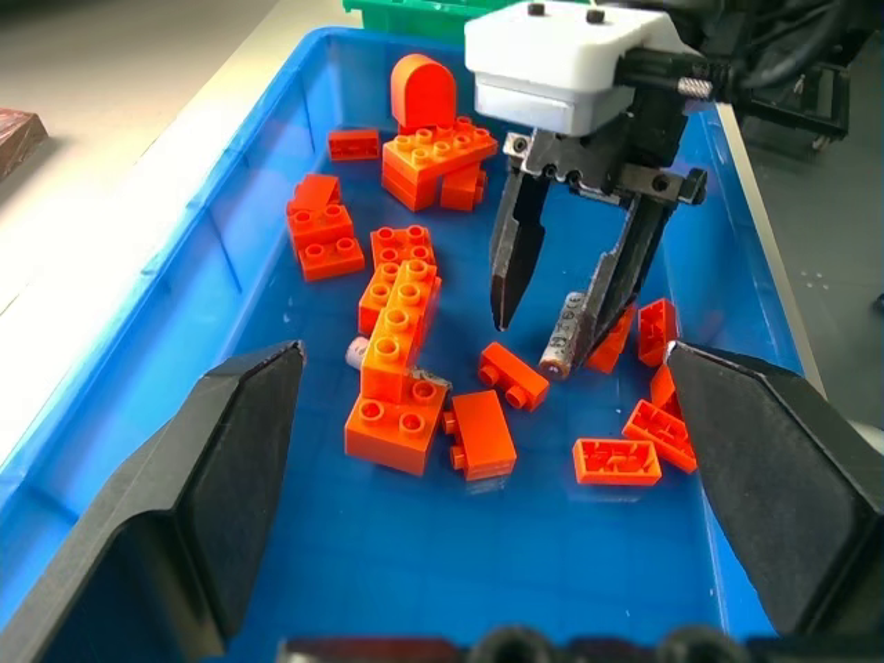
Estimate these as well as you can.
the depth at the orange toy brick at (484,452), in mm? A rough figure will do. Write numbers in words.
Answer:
One hundred ninety-seven millimetres.
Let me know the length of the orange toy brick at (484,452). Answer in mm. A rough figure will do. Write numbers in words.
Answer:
Thirty-one millimetres.
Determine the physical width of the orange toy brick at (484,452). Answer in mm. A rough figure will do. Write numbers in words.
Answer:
Nineteen millimetres.
